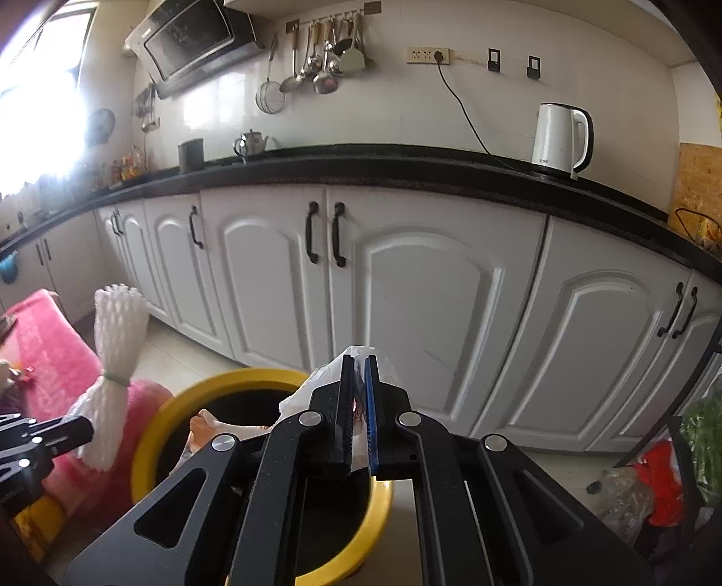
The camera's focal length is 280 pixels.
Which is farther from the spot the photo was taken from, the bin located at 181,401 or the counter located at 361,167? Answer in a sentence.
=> Comparing the bin located at 181,401 with the counter located at 361,167, the object at greater depth is the counter.
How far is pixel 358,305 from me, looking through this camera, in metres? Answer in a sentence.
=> The z-distance from the camera to pixel 358,305 is 0.578 metres.
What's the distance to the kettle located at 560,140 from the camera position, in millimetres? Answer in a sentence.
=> From the viewpoint of this photo, the kettle located at 560,140 is 522 millimetres away.
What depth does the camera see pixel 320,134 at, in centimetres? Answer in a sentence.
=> The z-distance from the camera to pixel 320,134 is 97.4 centimetres.
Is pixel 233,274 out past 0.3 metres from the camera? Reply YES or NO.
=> YES.
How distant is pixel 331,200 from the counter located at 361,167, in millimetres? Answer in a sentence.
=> The 3D distance between the counter located at 361,167 and pixel 331,200 comes to 93 millimetres.
